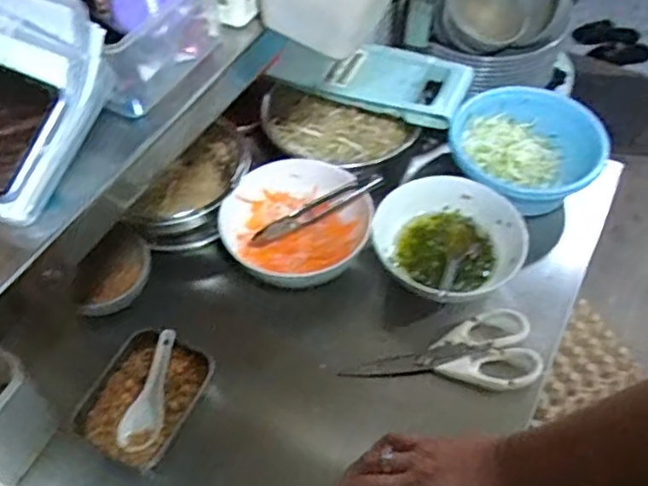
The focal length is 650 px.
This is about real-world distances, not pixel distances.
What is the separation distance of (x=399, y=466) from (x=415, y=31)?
25.95 inches

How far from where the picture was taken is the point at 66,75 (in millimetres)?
372

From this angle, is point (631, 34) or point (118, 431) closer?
point (118, 431)

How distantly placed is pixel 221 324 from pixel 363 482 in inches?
17.26

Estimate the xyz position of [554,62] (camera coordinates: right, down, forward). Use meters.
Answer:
(0.464, -0.363, 1.299)

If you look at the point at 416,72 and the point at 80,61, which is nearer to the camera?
the point at 80,61

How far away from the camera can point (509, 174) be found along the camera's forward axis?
0.846 m

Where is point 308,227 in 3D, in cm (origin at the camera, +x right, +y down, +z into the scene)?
(-1.9, -1.9, 78.2)

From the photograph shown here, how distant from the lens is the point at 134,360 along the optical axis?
690mm

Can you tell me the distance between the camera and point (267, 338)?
97.5 centimetres

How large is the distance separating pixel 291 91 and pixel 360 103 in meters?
0.122

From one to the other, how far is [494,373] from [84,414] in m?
0.435

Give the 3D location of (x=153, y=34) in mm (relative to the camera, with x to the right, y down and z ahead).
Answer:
(-110, -135, 418)

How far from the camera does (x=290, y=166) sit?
31.73 inches

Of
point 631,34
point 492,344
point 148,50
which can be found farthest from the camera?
point 631,34

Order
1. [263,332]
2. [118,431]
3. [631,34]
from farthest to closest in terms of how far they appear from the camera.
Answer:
[631,34] → [263,332] → [118,431]

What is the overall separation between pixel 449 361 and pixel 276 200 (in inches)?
11.28

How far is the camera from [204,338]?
3.213ft

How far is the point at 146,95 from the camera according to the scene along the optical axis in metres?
0.424

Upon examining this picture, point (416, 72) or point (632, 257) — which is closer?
point (416, 72)

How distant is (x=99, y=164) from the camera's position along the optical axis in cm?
42.0

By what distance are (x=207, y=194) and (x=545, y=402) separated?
1038 millimetres

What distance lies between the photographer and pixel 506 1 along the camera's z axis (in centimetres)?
92.5
